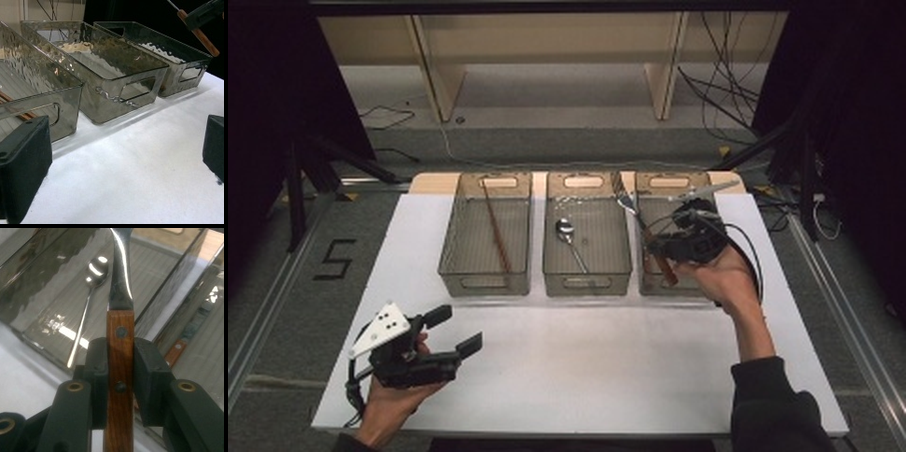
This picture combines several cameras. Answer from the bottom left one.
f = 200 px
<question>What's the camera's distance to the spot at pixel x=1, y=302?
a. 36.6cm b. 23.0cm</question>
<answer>b. 23.0cm</answer>
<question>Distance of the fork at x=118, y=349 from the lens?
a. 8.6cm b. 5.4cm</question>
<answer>a. 8.6cm</answer>
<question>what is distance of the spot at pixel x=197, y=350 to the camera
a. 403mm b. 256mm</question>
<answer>b. 256mm</answer>
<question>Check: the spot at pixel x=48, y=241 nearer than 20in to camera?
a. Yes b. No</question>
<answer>a. Yes</answer>
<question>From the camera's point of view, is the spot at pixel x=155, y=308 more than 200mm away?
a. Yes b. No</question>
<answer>a. Yes</answer>
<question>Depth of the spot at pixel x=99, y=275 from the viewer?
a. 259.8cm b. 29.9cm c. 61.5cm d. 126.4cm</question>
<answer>b. 29.9cm</answer>
